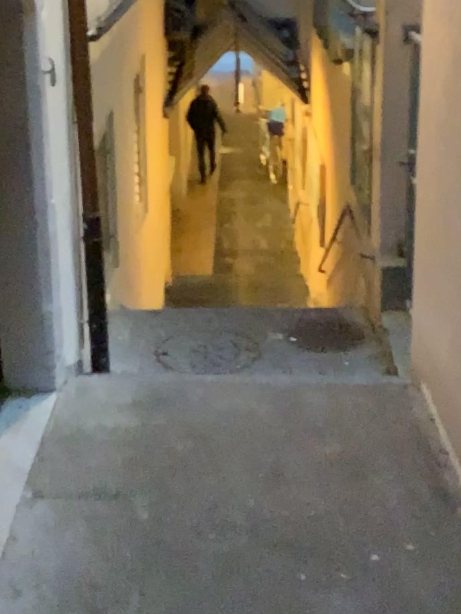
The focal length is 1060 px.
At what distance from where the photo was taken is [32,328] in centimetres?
495

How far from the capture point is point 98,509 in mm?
4062

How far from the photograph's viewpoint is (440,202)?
4.50m

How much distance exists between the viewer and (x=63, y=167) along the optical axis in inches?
193

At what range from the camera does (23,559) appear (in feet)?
12.3

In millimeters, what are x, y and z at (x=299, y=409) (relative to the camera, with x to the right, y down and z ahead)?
(309, 452, 4867)

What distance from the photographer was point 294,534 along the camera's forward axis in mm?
3890

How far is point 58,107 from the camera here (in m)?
4.82

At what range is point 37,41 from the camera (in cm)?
452

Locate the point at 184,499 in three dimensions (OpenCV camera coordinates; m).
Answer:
(-0.18, 0.72, 4.13)

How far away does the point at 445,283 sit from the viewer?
14.7 feet
